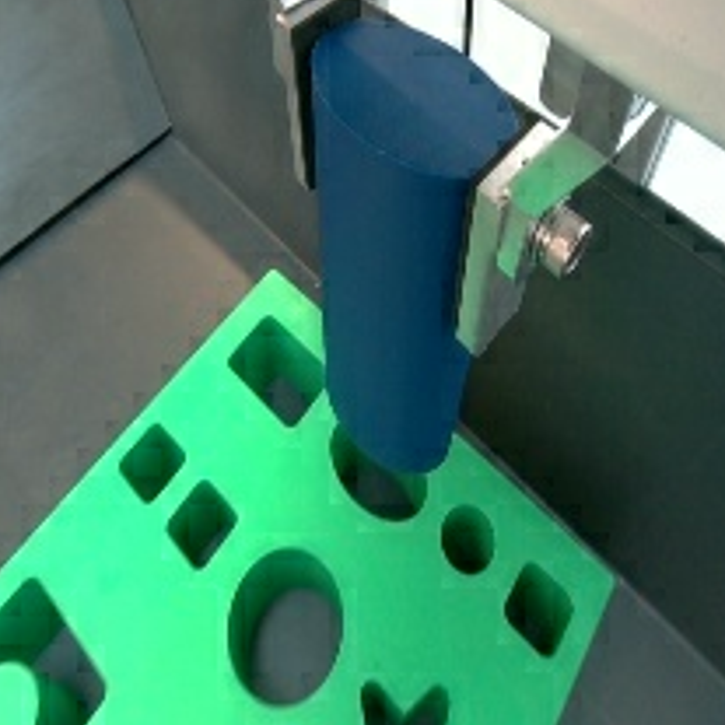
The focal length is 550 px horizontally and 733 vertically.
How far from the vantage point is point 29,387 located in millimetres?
364

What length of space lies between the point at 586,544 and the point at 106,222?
1.256 feet

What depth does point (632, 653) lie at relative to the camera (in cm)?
29.2

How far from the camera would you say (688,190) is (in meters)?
0.284

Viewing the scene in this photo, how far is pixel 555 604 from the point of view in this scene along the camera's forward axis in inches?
10.58

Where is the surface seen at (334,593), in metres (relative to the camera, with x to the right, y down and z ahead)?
(-0.014, 0.086, 0.274)

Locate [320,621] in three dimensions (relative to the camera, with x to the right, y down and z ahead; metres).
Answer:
(-0.023, 0.105, 0.300)

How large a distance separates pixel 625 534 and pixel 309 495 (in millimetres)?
174

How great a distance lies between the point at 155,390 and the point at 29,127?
0.642 feet

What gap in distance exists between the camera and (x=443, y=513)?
0.900ft

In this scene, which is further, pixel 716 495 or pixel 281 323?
pixel 281 323

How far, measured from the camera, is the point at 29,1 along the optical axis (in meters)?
0.413

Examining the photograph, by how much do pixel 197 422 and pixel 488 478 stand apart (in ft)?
0.510

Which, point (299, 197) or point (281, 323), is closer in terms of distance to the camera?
point (281, 323)

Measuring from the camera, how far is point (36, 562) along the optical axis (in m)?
0.266

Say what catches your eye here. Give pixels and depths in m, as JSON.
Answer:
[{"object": "board", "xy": [96, 576], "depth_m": 0.263}]

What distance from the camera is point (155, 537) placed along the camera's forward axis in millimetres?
270

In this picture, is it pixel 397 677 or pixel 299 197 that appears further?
pixel 299 197
